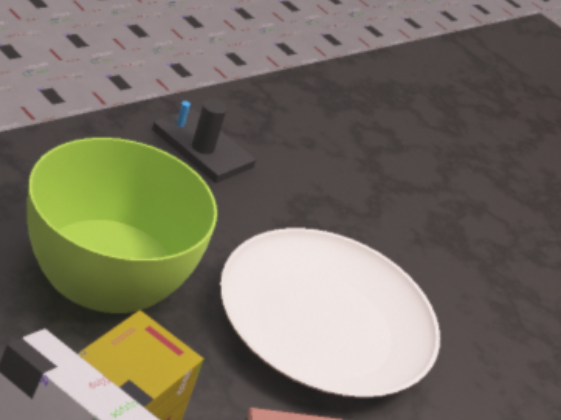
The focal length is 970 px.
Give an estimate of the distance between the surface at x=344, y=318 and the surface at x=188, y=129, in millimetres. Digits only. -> 313
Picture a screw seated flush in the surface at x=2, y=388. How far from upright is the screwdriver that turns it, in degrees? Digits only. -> 73
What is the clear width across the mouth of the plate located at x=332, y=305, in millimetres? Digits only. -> 219
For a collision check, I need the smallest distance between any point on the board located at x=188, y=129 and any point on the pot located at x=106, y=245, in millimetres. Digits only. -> 120
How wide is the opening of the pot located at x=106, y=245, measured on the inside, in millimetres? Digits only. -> 169
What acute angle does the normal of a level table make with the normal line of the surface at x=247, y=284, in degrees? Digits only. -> 26
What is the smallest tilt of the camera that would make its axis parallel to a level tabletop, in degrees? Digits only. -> 37
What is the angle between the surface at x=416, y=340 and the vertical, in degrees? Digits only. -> 59
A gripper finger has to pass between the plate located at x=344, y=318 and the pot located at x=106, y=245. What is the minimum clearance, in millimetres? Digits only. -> 29
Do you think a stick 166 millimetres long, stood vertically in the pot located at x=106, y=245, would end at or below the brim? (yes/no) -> no
